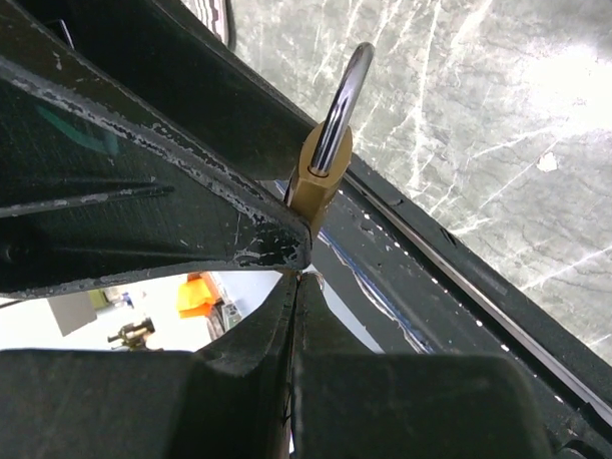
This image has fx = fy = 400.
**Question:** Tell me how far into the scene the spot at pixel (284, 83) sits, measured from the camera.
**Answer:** 387 millimeters from the camera.

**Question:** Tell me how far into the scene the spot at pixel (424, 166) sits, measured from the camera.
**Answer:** 258 millimeters from the camera.

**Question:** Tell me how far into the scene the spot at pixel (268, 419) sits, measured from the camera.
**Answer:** 58 millimeters from the camera.

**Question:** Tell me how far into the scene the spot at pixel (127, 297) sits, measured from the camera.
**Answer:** 2904 millimeters from the camera.

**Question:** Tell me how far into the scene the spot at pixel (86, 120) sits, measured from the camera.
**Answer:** 79 millimeters from the camera.

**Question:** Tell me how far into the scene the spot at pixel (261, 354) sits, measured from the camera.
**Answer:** 75 millimeters from the camera.

